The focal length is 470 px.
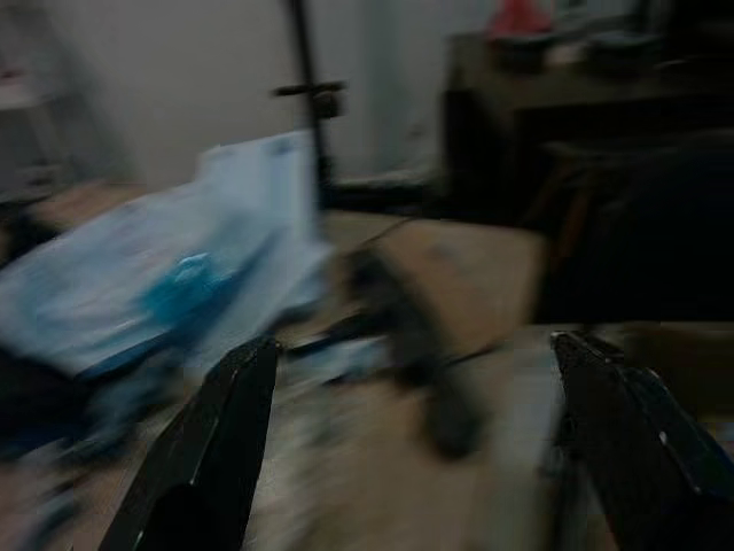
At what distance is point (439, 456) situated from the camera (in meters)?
0.272

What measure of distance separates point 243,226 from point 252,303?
6.9cm

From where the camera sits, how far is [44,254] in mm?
365

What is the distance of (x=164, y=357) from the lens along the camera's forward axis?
33.4 centimetres

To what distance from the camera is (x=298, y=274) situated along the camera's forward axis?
38.5 cm

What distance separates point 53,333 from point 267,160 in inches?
9.31

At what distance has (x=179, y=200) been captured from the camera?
1.333 ft

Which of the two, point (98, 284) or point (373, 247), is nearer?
point (98, 284)

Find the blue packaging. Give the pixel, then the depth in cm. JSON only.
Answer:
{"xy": [162, 281], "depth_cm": 34.7}

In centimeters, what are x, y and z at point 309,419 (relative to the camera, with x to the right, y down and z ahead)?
(-3.9, 9.0, 28.8)

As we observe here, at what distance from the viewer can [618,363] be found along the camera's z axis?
85 mm

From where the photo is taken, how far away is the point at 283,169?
45.0 centimetres

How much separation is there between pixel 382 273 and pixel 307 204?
103 mm

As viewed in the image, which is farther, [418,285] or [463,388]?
[418,285]

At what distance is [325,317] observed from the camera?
383 millimetres

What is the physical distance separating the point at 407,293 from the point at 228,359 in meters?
0.280

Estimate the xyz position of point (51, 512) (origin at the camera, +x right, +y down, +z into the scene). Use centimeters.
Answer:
(-18.5, 13.8, 26.7)
